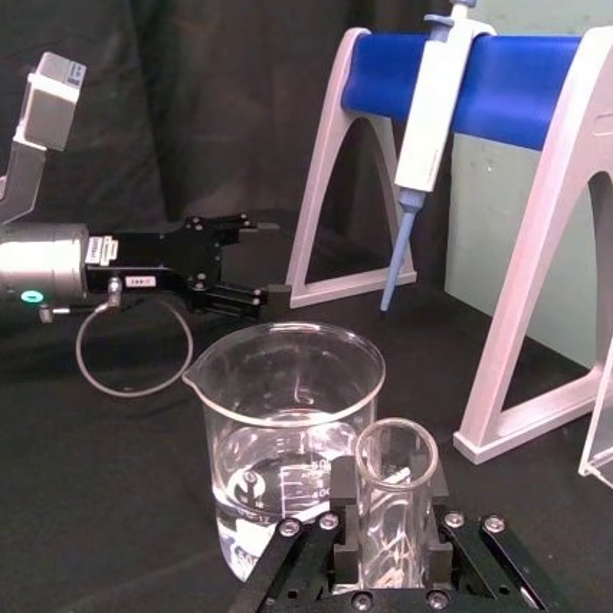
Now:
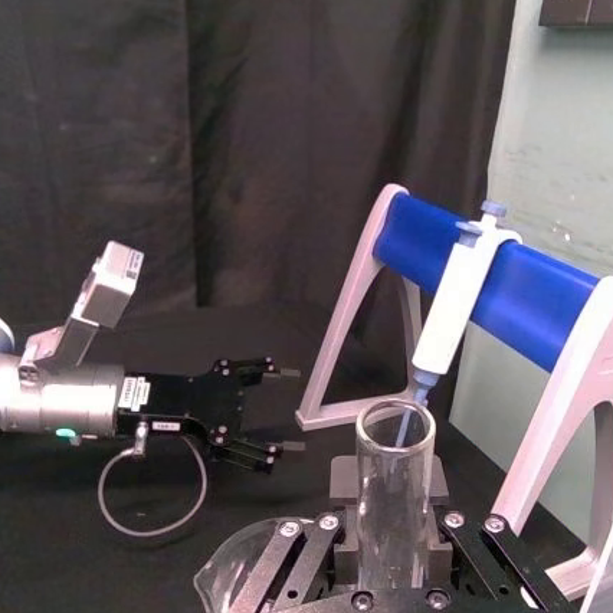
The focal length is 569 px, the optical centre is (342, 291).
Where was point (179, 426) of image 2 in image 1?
[154, 281]
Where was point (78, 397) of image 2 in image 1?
[39, 255]
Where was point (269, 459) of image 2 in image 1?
[255, 301]
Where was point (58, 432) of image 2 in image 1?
[23, 296]
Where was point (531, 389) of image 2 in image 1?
hidden
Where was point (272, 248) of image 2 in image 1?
[239, 154]
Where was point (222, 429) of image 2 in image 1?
[201, 276]
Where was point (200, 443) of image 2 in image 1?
[180, 301]
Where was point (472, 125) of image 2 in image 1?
[431, 1]
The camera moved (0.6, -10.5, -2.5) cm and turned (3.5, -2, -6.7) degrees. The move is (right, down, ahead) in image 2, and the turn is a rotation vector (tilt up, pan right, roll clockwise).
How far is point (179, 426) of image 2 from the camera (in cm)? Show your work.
In image 1: (154, 281)
Lens distortion: small
Without the rotation = (154, 281) rotated by (-3.5, 2, 6.7) degrees = (176, 295)
Disparity in y = 295 - 426 = -131 px
Pixels from centre = 295 - 291 = 4 px
Depth = (focal length × move down - pixels from centre × move ahead) / disparity = (569 × (-10.5) - 4 × (-2.5)) / (-131) = (-5974.5 - (-10)) / (-131) = -5964.5 / (-131) = 45.5 cm
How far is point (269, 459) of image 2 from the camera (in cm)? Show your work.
In image 1: (255, 301)
Lens distortion: small
Without the rotation = (255, 301) rotated by (-3.5, 2, 6.7) degrees = (272, 327)
Disparity in y = 327 - 459 = -132 px
Pixels from centre = 327 - 291 = 36 px
Depth = (focal length × move down - pixels from centre × move ahead) / disparity = (569 × (-10.5) - 36 × (-2.5)) / (-132) = (-5974.5 - (-90)) / (-132) = -5884.5 / (-132) = 44.6 cm
